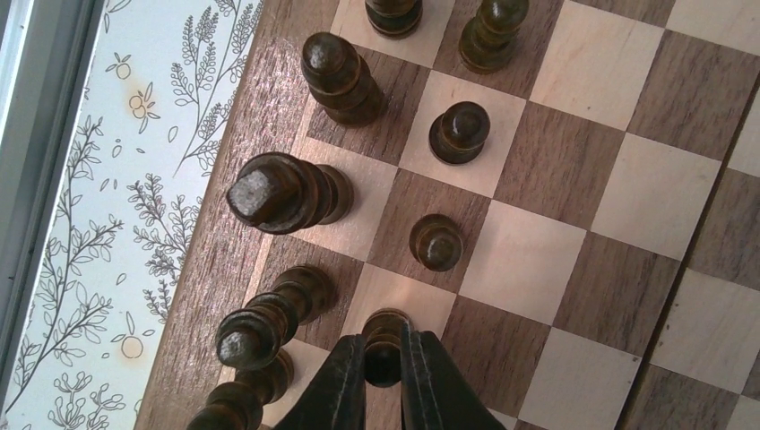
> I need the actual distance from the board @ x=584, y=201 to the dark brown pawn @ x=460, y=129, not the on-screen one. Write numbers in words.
Two inches
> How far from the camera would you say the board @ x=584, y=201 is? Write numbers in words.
Four inches
